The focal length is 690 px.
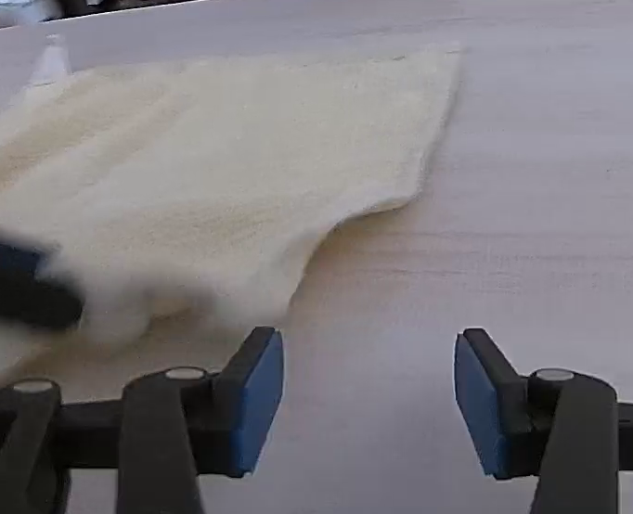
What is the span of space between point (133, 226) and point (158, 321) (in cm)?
7.0

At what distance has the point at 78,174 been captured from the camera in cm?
31.2

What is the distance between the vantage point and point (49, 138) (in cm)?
35.6

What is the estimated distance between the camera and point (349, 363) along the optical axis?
0.656 ft

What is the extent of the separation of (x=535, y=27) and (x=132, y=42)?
263 millimetres

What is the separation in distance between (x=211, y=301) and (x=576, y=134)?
0.158m

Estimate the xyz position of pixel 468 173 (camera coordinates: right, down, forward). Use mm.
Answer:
(57, -31, 253)

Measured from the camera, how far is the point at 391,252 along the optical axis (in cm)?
23.1

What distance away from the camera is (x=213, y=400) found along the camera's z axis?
0.323 ft

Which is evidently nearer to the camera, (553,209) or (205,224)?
(553,209)

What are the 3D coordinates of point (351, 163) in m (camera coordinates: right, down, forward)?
(0.014, -0.037, 0.273)

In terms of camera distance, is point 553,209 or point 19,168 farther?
point 19,168

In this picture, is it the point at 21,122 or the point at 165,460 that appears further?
the point at 21,122

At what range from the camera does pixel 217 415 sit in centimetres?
9.5

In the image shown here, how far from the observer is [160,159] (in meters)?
0.307

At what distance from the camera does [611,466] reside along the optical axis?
0.225 feet

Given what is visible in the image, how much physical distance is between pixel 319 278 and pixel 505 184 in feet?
0.249

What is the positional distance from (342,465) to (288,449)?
1.6 centimetres

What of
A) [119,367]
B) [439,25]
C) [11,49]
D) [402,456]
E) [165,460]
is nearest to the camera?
[165,460]

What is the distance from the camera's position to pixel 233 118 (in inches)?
12.74

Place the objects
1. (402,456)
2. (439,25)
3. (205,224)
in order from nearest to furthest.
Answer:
(402,456) → (205,224) → (439,25)

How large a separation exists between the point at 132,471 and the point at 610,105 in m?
0.254

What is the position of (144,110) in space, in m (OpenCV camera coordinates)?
(-0.092, -0.075, 0.351)
